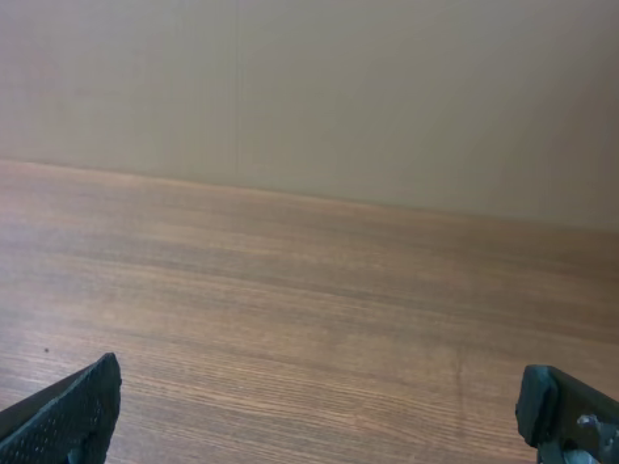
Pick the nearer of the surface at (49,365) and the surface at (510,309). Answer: Looks like the surface at (49,365).
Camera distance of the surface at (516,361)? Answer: It's 35.2cm away.
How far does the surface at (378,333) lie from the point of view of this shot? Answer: 37.5cm, roughly.
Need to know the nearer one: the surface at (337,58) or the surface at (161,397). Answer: The closer one is the surface at (161,397).
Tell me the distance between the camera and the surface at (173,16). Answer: The surface at (173,16) sits about 56.4cm away.
